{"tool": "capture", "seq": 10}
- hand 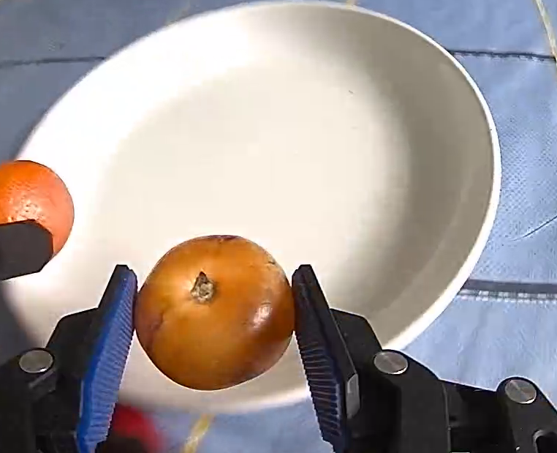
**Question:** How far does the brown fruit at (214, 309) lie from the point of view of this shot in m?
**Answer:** 0.113 meters

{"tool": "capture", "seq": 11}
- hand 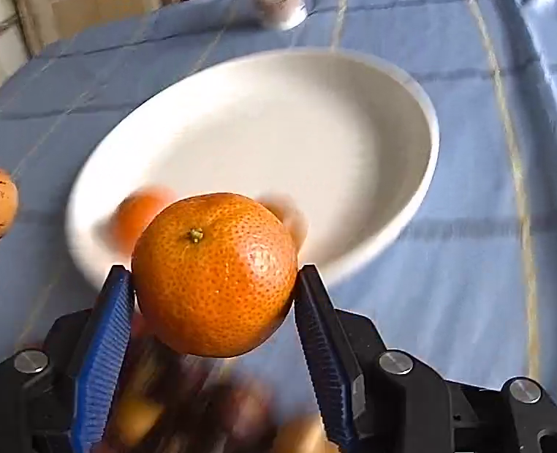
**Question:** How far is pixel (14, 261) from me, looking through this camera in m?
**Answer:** 0.330 meters

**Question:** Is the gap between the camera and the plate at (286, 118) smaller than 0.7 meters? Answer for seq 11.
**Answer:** Yes

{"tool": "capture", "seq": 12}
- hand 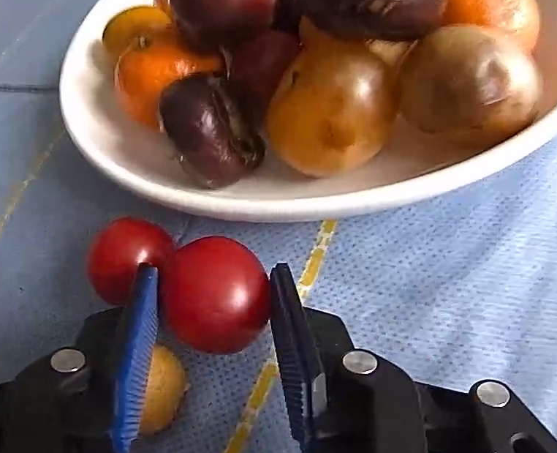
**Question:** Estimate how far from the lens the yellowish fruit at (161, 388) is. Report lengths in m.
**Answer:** 0.116 meters

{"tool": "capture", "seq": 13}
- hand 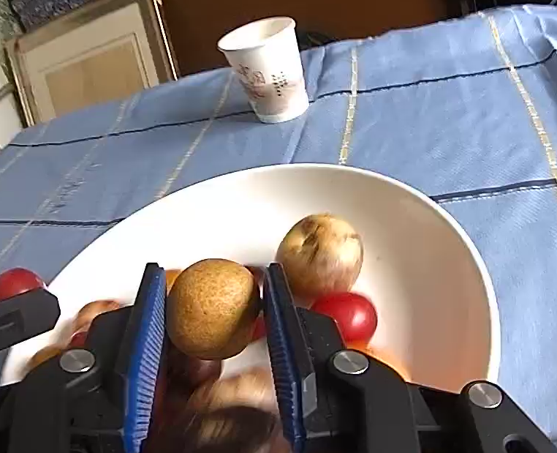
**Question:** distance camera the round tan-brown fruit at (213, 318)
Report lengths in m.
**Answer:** 0.119 meters

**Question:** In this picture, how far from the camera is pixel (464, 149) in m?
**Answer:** 0.306 meters

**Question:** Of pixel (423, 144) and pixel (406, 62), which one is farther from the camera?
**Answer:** Pixel (406, 62)

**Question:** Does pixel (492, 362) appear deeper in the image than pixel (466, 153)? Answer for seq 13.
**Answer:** No

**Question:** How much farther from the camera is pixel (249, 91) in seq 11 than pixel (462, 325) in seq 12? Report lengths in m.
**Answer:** 0.256 meters

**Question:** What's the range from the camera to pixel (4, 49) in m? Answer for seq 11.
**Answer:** 1.356 meters

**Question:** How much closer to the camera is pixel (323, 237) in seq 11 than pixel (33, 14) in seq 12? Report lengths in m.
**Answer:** 0.071 meters

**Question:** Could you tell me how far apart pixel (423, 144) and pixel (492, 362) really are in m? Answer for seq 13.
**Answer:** 0.207 meters

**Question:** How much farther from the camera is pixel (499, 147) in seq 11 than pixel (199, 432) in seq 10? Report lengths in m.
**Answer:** 0.113 meters

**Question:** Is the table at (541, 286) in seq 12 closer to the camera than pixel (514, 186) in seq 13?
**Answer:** Yes

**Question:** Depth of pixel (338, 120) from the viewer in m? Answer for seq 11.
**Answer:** 0.338 meters

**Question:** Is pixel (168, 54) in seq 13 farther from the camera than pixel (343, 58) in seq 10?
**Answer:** Yes

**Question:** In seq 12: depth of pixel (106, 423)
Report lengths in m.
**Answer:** 0.069 meters

